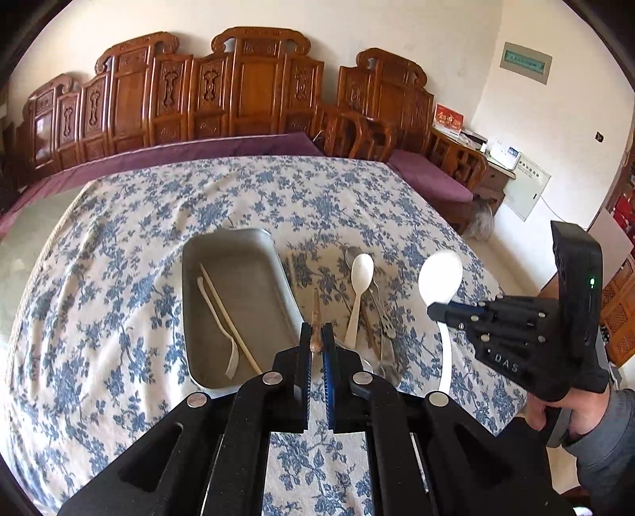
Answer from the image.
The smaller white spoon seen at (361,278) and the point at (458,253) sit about 292 mm from each other.
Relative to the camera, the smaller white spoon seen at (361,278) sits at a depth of 353 mm.
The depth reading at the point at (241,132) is 1093 mm.
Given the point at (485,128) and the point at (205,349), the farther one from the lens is the point at (485,128).
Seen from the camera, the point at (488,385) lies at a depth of 271 mm.
